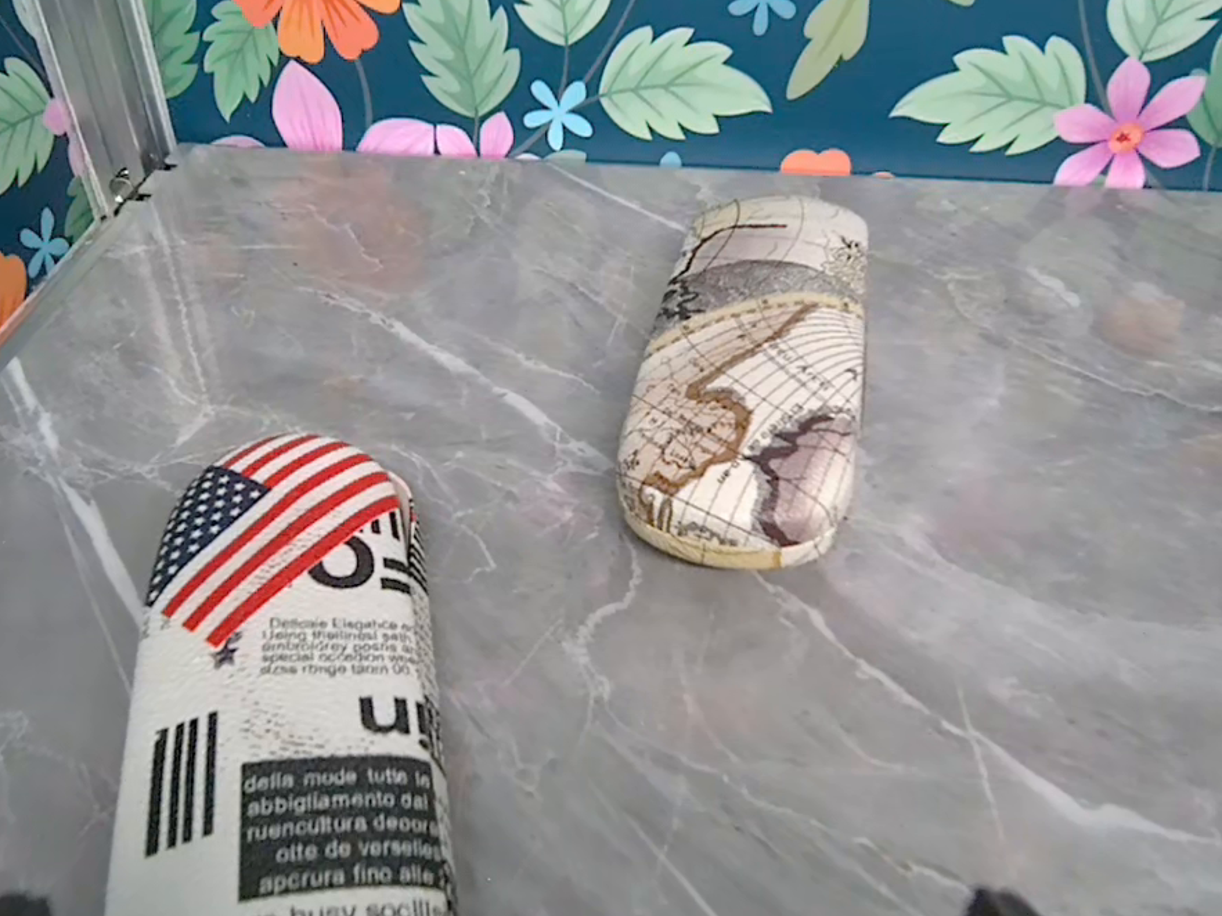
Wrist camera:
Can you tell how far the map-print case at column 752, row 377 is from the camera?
24.3cm

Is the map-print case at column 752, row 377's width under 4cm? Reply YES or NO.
NO

